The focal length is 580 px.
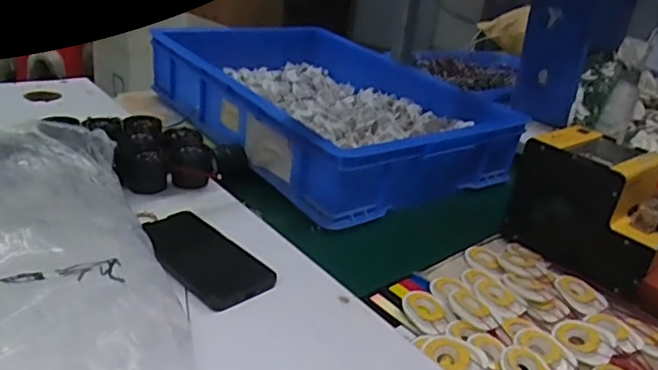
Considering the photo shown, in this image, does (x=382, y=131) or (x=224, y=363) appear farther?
(x=382, y=131)

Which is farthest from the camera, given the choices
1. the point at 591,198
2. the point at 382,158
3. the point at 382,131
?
the point at 382,131

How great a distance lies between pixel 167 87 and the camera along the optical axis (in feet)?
3.649

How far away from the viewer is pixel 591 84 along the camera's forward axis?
122.2 centimetres

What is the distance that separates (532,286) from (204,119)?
616 millimetres

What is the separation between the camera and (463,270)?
27.31 inches

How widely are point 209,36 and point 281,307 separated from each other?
0.802 meters

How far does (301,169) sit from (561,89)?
643mm

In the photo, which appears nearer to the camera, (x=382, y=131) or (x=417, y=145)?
(x=417, y=145)

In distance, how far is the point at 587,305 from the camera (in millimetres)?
660

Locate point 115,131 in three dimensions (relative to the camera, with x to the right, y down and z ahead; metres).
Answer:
(-0.287, -0.071, 0.788)

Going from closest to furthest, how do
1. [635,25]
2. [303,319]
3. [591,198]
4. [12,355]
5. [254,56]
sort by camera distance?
[12,355], [303,319], [591,198], [635,25], [254,56]

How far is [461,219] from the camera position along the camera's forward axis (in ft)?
3.259

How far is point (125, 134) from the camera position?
791 millimetres

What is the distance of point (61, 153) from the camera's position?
0.631m

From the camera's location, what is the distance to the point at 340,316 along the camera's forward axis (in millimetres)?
556

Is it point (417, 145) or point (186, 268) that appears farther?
point (417, 145)

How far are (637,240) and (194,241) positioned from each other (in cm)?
49.7

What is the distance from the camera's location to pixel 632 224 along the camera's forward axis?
69.6cm

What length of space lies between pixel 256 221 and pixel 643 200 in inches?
18.80

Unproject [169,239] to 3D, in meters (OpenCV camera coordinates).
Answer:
(-0.168, 0.057, 0.615)

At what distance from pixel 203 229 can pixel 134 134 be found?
23.1 cm

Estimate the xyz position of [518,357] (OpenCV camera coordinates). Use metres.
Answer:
(0.178, 0.163, 0.550)
